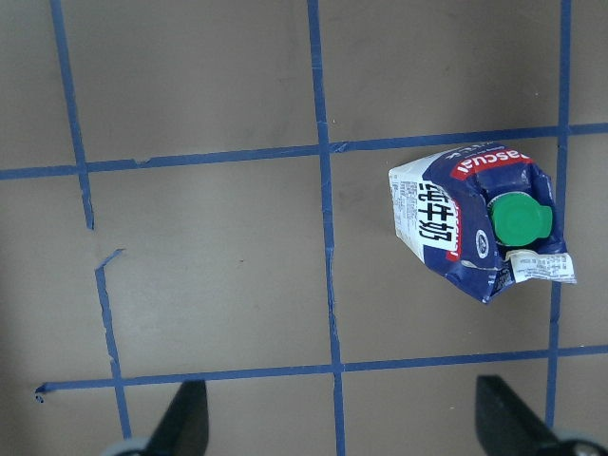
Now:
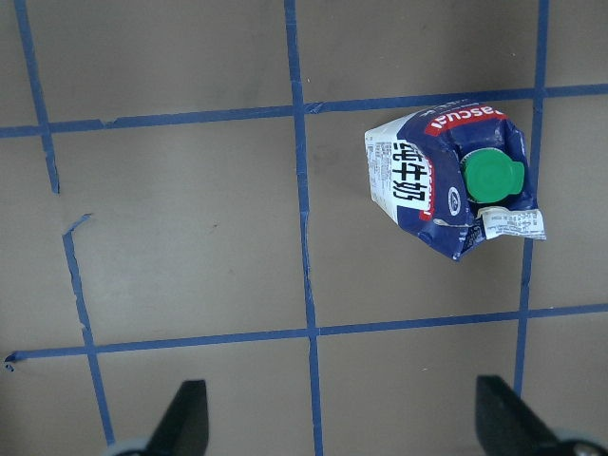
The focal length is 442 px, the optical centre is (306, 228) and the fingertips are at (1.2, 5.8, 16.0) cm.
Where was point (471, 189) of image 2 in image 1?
[499, 232]
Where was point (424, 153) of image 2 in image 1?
[450, 195]
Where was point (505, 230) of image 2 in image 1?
[534, 273]
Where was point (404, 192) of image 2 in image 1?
[430, 232]
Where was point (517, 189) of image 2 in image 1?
[545, 233]
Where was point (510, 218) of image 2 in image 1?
[539, 261]
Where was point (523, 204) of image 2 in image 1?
[552, 248]
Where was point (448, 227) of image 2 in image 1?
[477, 269]
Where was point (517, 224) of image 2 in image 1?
[546, 268]
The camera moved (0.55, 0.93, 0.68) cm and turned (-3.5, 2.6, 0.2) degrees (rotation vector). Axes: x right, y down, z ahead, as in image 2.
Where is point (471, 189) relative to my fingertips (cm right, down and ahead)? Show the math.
Same point in image 1: (499, 232)
Lens distortion: small
With the camera's turn undone = (499, 232) rotated by (3.5, -2.6, -0.2) degrees = (476, 205)
Shift in y = 205 - 189 = 16 px
Pixels from centre = 205 - 228 = -23 px
Depth = (focal length · move down - pixels from centre · move ahead) / shift = (442 · 0.93 - (-23) · 0.68) / 16 = (411.06 - (-15.64)) / 16 = 426.7 / 16 = 26.7 cm
Right of the camera = (x - centre x) · depth / focal length = (471 - 306) · 26.7 / 442 = 10.0 cm
Down from the camera = (y - centre y) · depth / focal length = (189 - 228) · 26.7 / 442 = -2.4 cm
From the fingertips = (right, down, depth) - fingertips = (10.0, -2.4, 26.7) - (1.2, 5.8, 16.0) = (8.8, -8.2, 10.7) cm
Between the fingers? no
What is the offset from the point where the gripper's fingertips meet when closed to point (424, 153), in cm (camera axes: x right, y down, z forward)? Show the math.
Same point in image 1: (450, 195)
Lens distortion: small
With the camera's turn undone = (450, 195) rotated by (3.5, -2.6, -0.2) degrees = (429, 168)
Shift in y = 168 - 153 = 15 px
Pixels from centre = 168 - 228 = -60 px
Depth = (focal length · move down - pixels from centre · move ahead) / shift = (442 · 0.93 - (-60) · 0.68) / 15 = (411.06 - (-40.8)) / 15 = 451.86 / 15 = 30.1 cm
Right of the camera = (x - centre x) · depth / focal length = (424 - 306) · 30.1 / 442 = 8.0 cm
Down from the camera = (y - centre y) · depth / focal length = (153 - 228) · 30.1 / 442 = -5.1 cm
From the fingertips = (right, down, depth) - fingertips = (8.0, -5.1, 30.1) - (1.2, 5.8, 16.0) = (6.8, -10.9, 14.1) cm
Between the fingers? no
